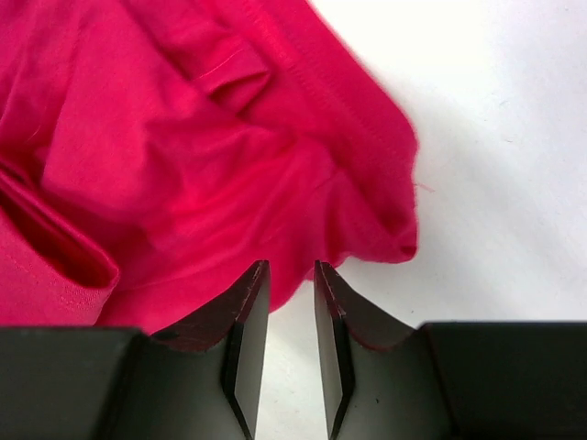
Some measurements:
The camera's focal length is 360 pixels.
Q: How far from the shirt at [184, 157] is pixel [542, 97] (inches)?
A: 6.9
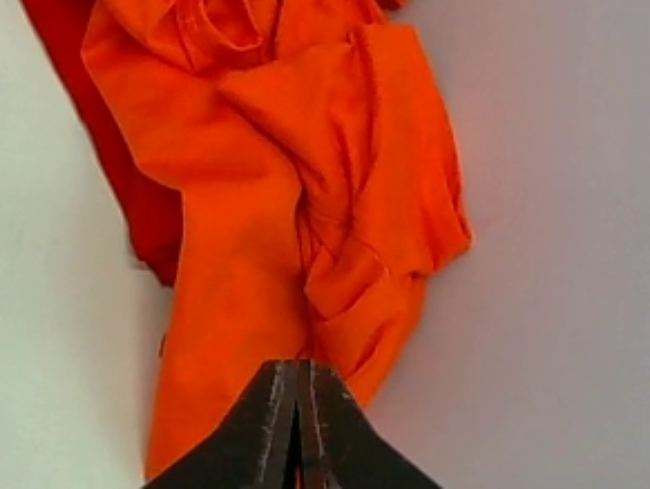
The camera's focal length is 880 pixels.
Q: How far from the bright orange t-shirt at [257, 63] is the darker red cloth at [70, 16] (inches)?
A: 4.3
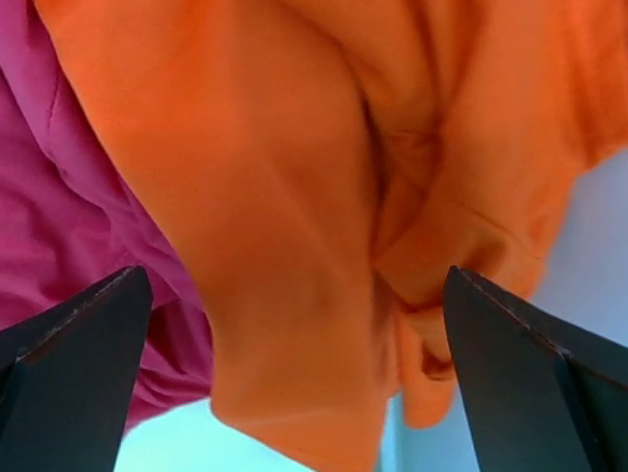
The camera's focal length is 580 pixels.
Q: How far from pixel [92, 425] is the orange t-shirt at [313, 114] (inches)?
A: 4.2
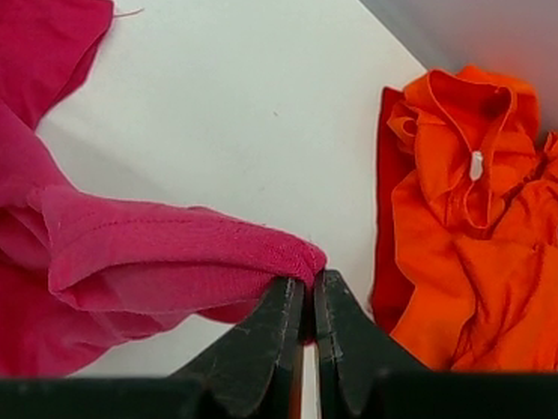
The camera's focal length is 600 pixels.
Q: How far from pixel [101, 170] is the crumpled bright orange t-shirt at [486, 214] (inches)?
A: 14.3
